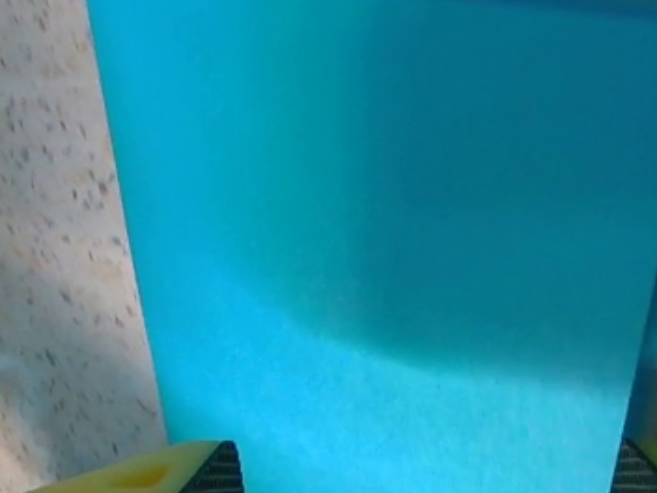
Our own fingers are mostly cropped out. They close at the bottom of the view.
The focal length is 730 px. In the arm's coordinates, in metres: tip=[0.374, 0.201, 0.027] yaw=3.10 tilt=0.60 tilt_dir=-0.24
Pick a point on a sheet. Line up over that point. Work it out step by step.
Sheet: pixel (404, 254)
Going straight down, the gripper lands at: (481, 419)
Offset right in the image ≈ -0.012 m
Offset up in the image ≈ 0.024 m
Image right, in the arm's axes = (cos(yaw), sin(yaw)) = (cos(3.10), sin(3.10)) = (-0.999, 0.042)
Image up, in the arm's axes = (-sin(yaw), cos(yaw)) = (-0.042, -0.999)
Move = offset right · image right + offset up · image up = -0.012 · (-0.999, 0.042) + 0.024 · (-0.042, -0.999) = (0.011, -0.024) m
Goal = tip + move = (0.374, 0.201) + (0.011, -0.024) = (0.385, 0.177) m
Distance to move = √(0.011² + (-0.024)²) = 0.026 m
Lined up before the move (within 0.02 m)? 0.026 ≥ 0.02, so no
